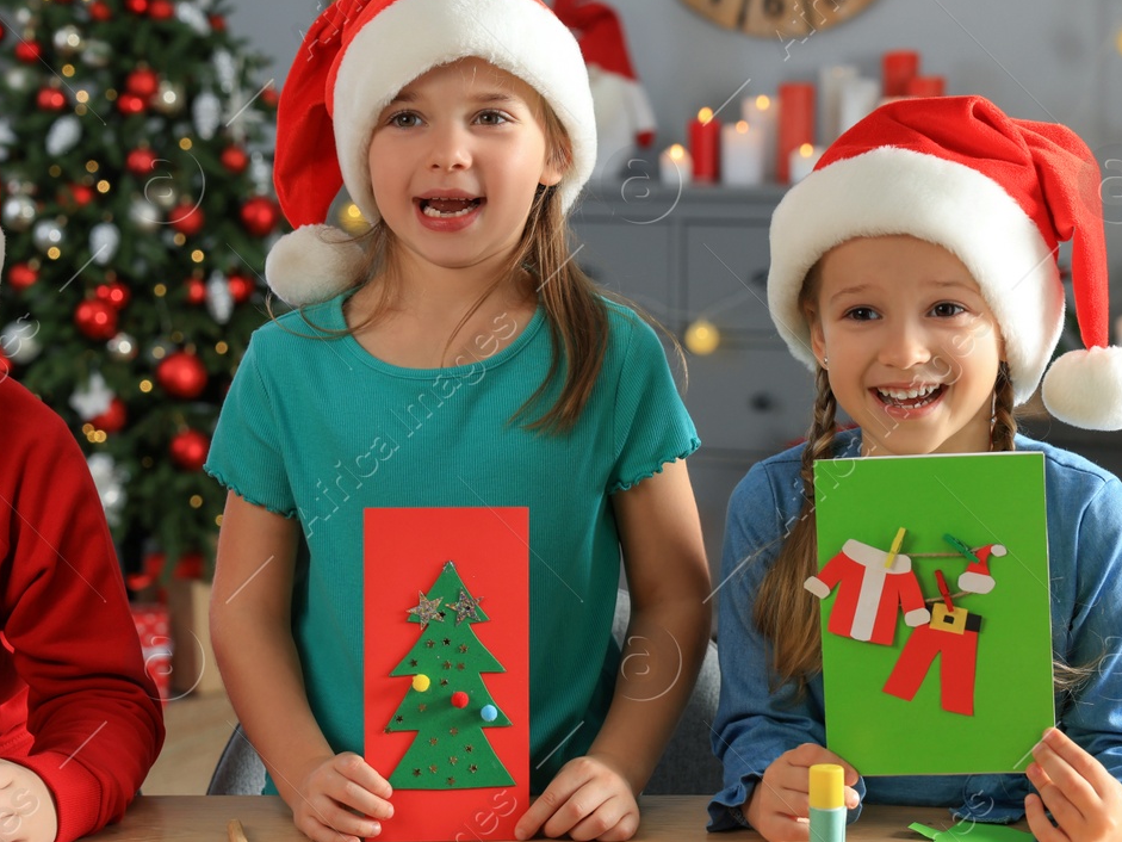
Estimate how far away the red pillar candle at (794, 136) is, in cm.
478.1
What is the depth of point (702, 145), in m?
4.848
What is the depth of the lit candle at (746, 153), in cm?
475.4
